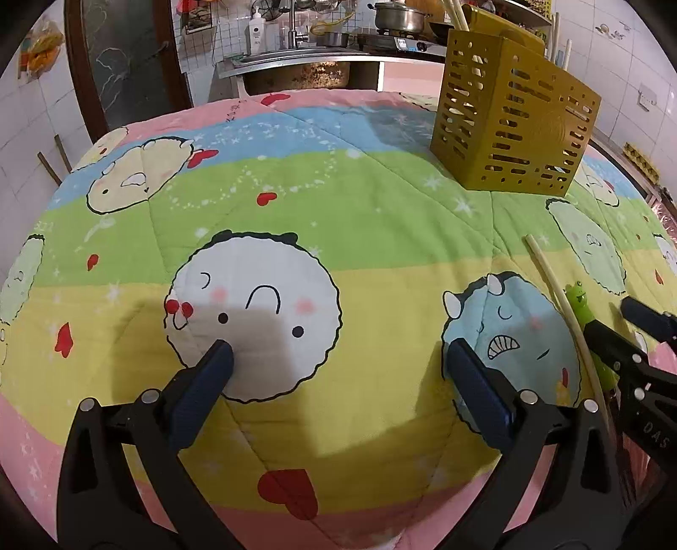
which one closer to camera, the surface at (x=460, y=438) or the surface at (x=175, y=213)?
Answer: surface at (x=460, y=438)
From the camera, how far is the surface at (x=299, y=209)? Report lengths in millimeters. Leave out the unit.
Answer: 162
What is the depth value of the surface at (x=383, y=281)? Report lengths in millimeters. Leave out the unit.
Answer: 132
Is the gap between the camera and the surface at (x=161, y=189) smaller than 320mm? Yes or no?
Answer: Yes
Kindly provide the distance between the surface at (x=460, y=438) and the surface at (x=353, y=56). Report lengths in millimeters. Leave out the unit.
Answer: 1071
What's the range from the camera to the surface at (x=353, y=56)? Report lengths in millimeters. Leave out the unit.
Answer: 729
